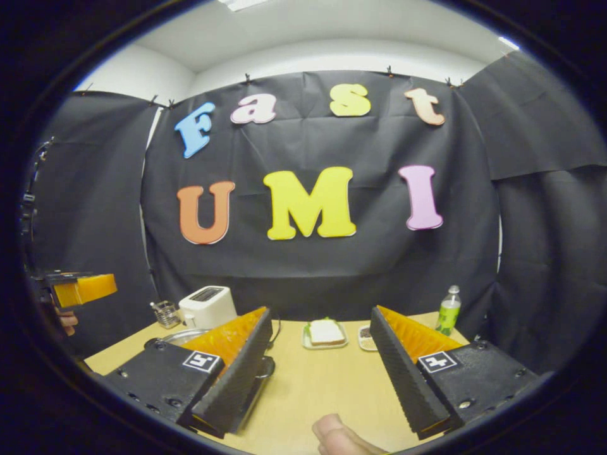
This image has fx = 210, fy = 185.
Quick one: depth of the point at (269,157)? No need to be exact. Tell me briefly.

Looks like 85 cm.

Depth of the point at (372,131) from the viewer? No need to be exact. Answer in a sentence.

I'd say 78 cm.

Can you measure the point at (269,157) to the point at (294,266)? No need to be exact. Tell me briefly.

Around 55 cm, point to point.

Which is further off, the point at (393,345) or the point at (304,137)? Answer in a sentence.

I think the point at (304,137).

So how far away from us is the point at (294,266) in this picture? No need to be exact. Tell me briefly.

Roughly 84 cm from the viewpoint.

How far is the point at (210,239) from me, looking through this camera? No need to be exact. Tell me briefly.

Looks like 84 cm.

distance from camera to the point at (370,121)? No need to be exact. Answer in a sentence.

It's about 77 cm away.

